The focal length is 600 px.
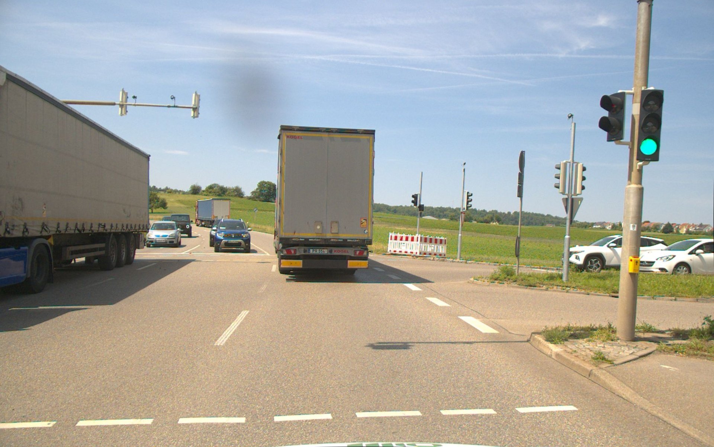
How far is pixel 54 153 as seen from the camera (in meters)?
13.1

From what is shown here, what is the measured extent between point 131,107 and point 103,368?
17718 millimetres

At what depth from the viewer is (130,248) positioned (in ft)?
68.1

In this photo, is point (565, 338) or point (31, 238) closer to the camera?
point (565, 338)

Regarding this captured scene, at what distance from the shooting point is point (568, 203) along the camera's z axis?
1727 cm

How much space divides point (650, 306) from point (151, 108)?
17866 mm

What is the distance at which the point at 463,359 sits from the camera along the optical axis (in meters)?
7.00

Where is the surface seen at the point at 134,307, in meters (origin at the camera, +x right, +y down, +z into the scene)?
(-4.14, 1.51, 10.89)

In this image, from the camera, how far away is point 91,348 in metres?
7.35

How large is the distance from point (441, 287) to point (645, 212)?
27.2 feet

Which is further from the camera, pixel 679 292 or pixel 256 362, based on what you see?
pixel 679 292

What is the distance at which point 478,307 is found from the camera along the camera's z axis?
11.9 metres

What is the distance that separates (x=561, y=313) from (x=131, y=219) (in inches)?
586

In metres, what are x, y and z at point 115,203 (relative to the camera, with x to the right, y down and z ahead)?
(-7.55, -0.47, 18.30)

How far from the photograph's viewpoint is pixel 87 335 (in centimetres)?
829

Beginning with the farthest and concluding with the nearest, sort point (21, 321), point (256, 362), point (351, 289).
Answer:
point (351, 289) > point (21, 321) > point (256, 362)

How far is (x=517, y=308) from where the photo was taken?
38.8ft

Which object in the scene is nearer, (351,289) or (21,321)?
(21,321)

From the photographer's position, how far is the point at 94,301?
1162cm

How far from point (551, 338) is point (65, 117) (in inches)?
456

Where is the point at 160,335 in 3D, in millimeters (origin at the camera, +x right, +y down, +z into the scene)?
(-2781, 1513, 8265)

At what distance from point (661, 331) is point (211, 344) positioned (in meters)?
6.21

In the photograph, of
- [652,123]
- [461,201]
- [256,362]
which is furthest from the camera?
[461,201]
